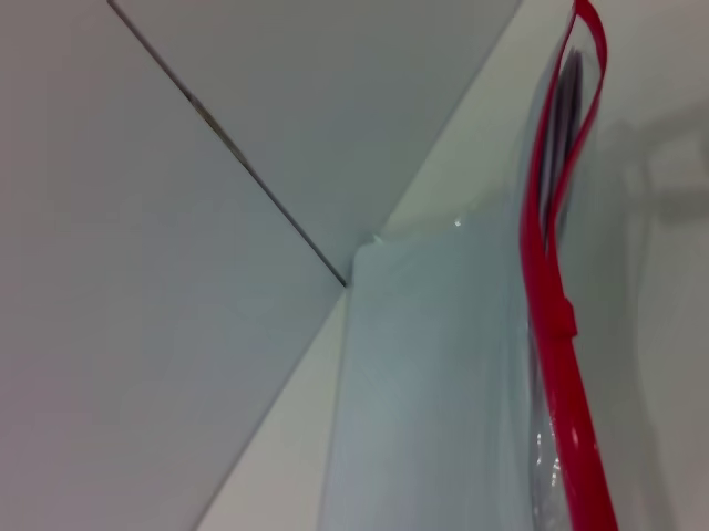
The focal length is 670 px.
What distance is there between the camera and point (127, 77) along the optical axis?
12.12 inches

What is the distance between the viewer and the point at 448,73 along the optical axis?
48.6 cm

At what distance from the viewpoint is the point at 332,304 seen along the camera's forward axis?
0.435 meters

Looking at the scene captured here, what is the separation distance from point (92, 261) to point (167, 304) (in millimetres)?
47

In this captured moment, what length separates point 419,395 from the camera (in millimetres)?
355

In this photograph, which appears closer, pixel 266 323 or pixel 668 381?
pixel 668 381

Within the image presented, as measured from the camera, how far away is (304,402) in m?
0.395

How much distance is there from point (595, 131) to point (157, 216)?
264 millimetres

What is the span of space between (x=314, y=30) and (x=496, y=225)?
0.155 meters

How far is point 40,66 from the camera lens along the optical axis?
28.1 centimetres

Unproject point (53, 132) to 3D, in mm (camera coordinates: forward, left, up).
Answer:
(289, 124, 58)

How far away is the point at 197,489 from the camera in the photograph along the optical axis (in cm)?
37.9

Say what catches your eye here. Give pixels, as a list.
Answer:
- zipper (554, 331)

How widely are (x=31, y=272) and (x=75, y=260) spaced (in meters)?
0.020

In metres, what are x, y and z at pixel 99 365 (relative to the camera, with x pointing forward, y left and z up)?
(0.323, 0.118, -0.046)

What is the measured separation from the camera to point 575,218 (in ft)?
1.241

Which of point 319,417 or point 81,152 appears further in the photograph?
point 319,417

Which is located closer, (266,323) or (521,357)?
(521,357)
